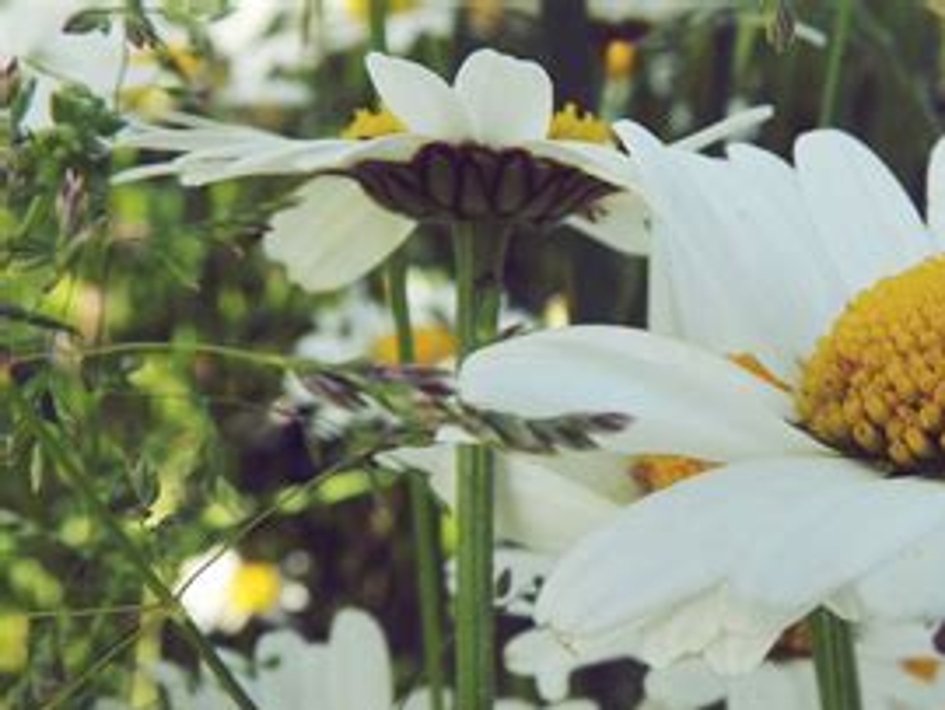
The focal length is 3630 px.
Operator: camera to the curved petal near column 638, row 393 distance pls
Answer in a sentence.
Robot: It's about 16.4cm away.
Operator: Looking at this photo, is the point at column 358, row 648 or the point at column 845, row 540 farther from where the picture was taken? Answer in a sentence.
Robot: The point at column 358, row 648, it's more distant.
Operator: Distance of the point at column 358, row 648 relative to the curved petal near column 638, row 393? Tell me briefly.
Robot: Estimated: 7.5cm.
